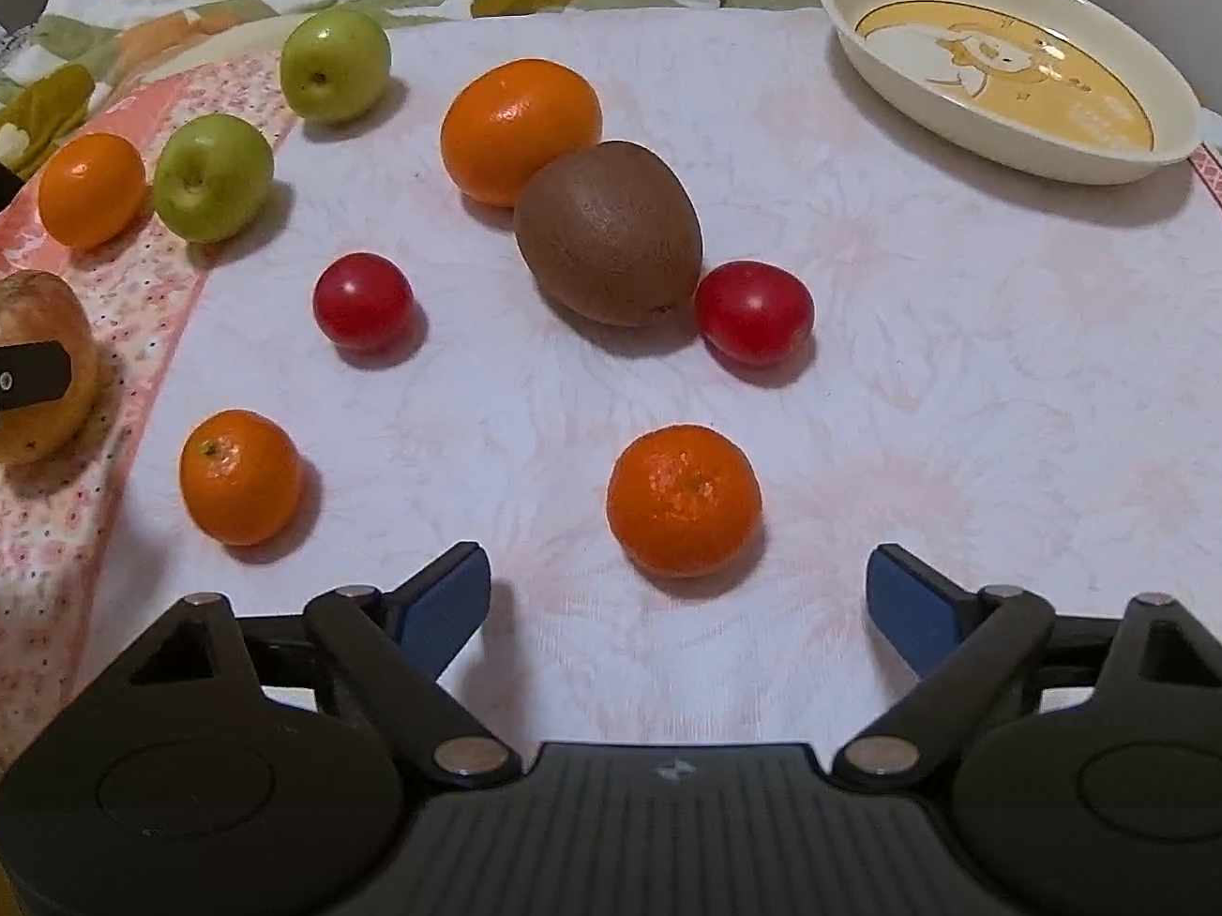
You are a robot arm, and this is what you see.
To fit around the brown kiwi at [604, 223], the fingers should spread 51 mm.
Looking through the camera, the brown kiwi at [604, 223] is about 194 mm away.
